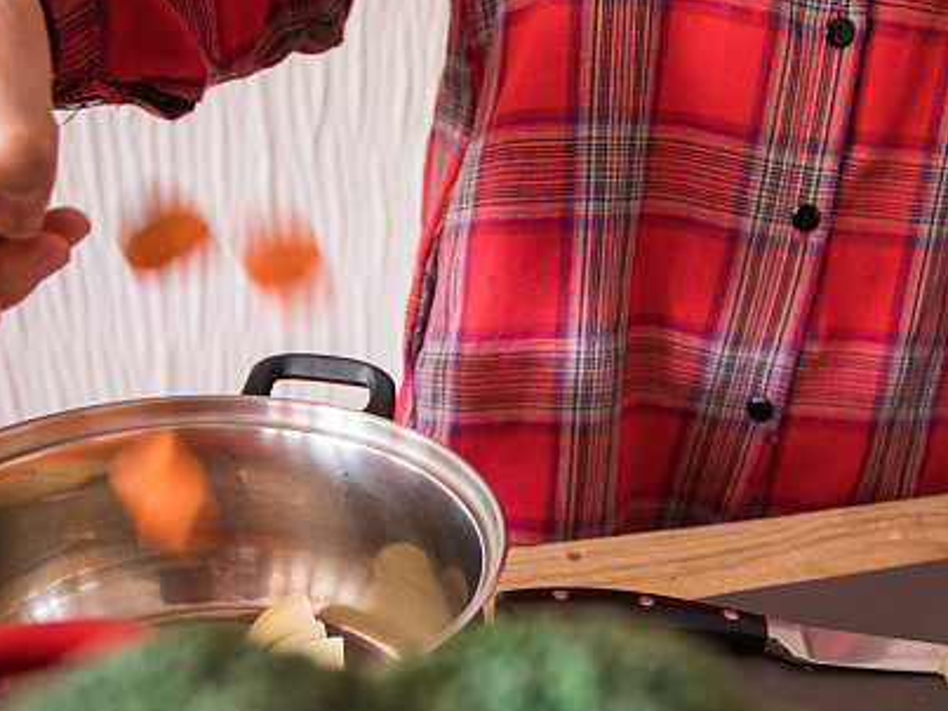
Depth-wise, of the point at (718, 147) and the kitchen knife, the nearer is the kitchen knife.
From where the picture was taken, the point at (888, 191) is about 20.6 inches away.
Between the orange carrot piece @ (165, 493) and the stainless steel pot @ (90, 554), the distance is 1.3 inches.
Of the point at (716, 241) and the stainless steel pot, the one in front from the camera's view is the stainless steel pot.
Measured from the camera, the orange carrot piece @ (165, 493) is 15.8 inches away.
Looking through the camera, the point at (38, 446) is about 14.8 inches away.
